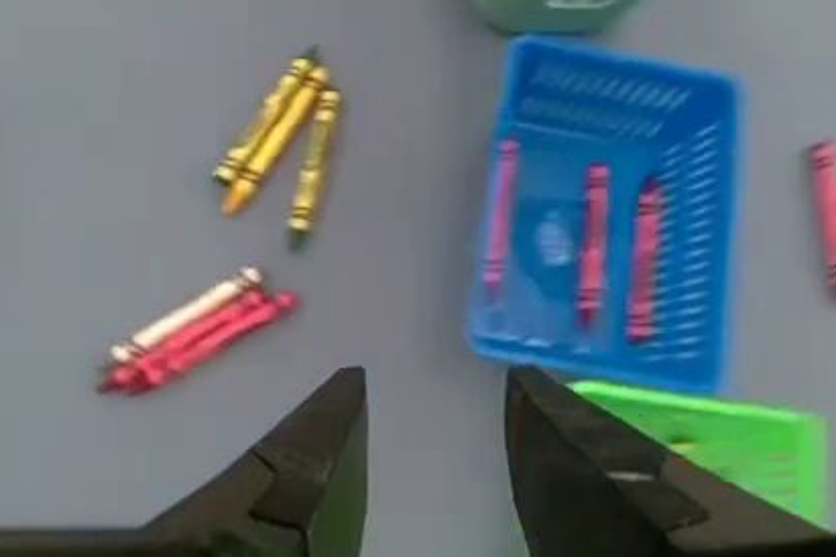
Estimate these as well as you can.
With respect to the picture, does the green tray at (x=755, y=444) head down or up to reach the blue tray at (x=637, y=114)?
Options: up | down
up
Holding the gripper in place, does the blue tray at (x=637, y=114) have to shift left to align with it horizontally?
Options: Yes | No
Yes
If the gripper wants to line up with the green tray at (x=755, y=444), which way should it move laterally?
Options: left | right
right
Would the gripper's fingertips be past the blue tray at (x=637, y=114) after a 60 centimeters push forward?
Options: No | Yes
Yes
